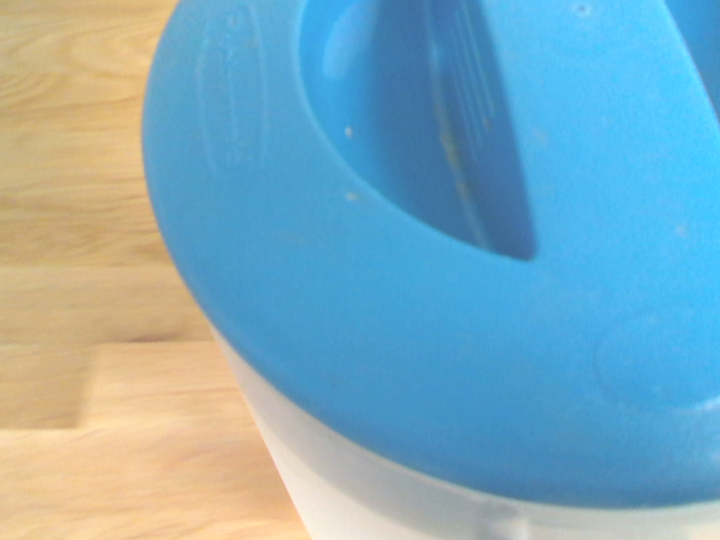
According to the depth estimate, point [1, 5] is 0.542 m from the camera.
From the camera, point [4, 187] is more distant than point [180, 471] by 0.074 m.
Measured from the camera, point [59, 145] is 0.492 m away.
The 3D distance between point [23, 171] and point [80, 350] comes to 0.132 m.
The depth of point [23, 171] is 0.483 m.
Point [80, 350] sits 0.436 m from the camera.
